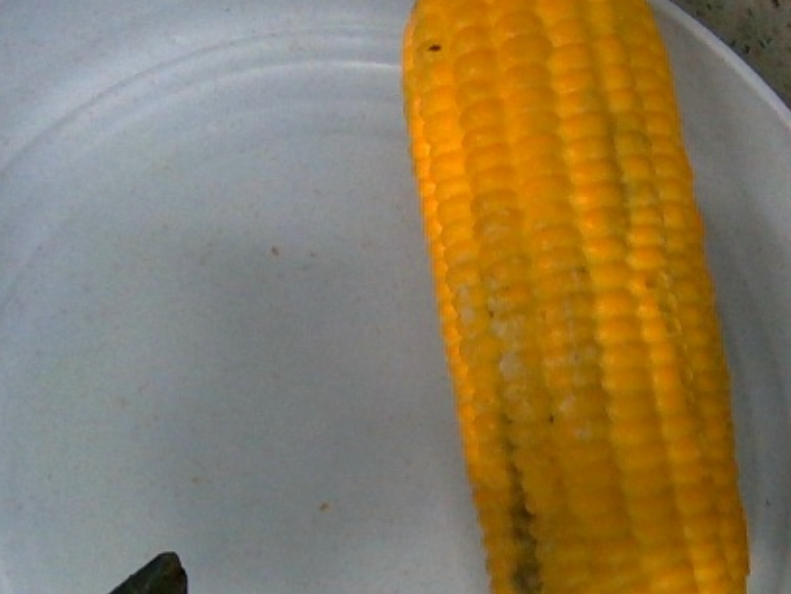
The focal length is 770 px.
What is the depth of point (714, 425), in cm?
12.4
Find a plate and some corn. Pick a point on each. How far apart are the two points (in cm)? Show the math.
Plate: pixel (126, 307), depth: about 16.3 cm
Corn: pixel (564, 230), depth: about 12.1 cm
Offset in the image plane: about 8.7 cm
Depth offset = 16.3 - 12.1 = 4.2 cm
Distance = sqrt(offset in the image plane^2 + depth offset^2) = sqrt(8.7^2 + 4.2^2) = 9.7 cm
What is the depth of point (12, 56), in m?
0.15
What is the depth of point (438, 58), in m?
0.13
